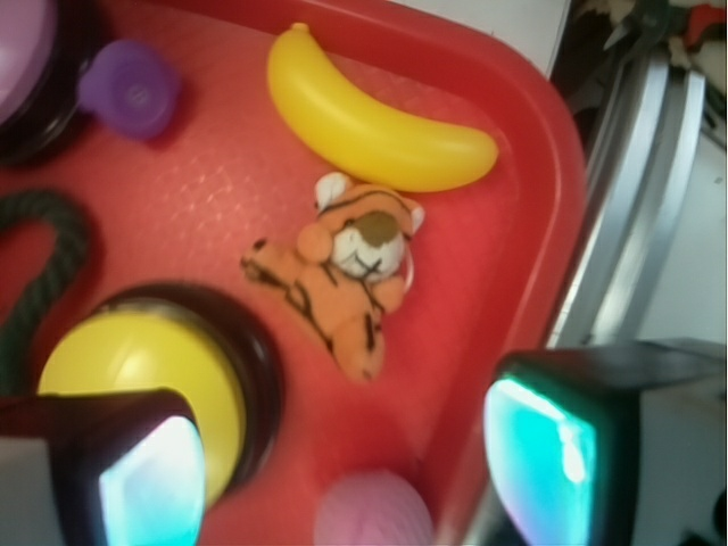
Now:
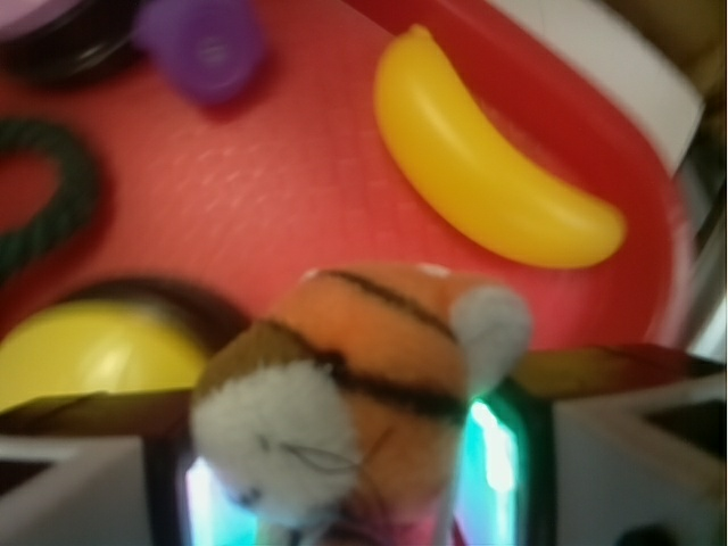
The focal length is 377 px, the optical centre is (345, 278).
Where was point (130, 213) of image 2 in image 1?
[116, 240]
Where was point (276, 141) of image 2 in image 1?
[209, 150]
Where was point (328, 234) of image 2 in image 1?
[269, 210]
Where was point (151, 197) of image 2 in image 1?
[128, 223]
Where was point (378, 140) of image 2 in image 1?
[286, 123]
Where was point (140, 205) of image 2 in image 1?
[122, 232]
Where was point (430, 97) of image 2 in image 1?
[306, 75]
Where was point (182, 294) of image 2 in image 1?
[167, 286]
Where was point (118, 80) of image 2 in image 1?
[79, 142]
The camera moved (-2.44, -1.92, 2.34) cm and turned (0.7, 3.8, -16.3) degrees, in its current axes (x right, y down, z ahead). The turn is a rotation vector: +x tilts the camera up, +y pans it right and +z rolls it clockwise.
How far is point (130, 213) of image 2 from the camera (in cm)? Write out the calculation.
Same point in image 1: (116, 240)
Lens distortion: small
Without the rotation = (116, 240) rotated by (-0.7, -3.8, 16.3) degrees = (102, 174)
Disparity in y = 174 - 213 = -39 px
Pixels from centre = 174 - 278 = -104 px
Depth = (focal length * move down - pixels from centre * move ahead) / disparity = (377 * (-1.92) - (-104) * 2.34) / (-39) = (-723.84 - (-243.36)) / (-39) = -480.48 / (-39) = 12.3 cm
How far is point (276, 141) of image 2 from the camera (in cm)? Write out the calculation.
Same point in image 1: (209, 150)
Lens distortion: small
Without the rotation = (209, 150) rotated by (-0.7, -3.8, 16.3) degrees = (223, 115)
Disparity in x = 223 - 276 = -53 px
Pixels from centre = 223 - 345 = -122 px
Depth = (focal length * move right - pixels from centre * move ahead) / disparity = (377 * (-2.44) - (-122) * 2.34) / (-53) = (-919.88 - (-285.48)) / (-53) = -634.4 / (-53) = 12.0 cm
